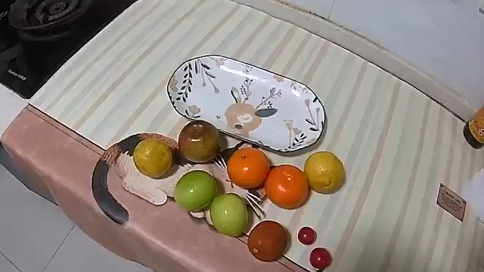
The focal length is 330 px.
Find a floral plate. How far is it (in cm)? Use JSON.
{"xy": [253, 103], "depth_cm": 56.3}
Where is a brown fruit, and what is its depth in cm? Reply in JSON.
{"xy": [268, 237], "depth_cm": 42.3}
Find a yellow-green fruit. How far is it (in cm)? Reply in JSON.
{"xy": [153, 157], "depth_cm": 47.7}
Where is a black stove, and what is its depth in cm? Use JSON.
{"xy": [24, 26], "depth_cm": 64.5}
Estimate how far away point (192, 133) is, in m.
0.483
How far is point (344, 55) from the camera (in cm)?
62.5
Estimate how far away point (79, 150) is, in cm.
54.3
